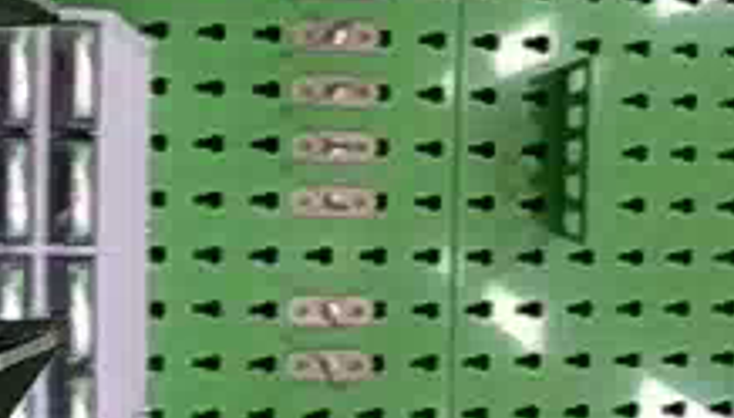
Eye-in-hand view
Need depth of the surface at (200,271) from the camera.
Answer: 0.731 m
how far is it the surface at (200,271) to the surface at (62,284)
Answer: 0.185 m
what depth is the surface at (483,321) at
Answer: 0.763 m
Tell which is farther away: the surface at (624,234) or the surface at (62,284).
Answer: the surface at (624,234)
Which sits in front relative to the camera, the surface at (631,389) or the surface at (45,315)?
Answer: the surface at (45,315)
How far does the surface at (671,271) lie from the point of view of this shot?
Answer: 0.780 m
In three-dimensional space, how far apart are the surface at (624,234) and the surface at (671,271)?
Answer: 0.067 m
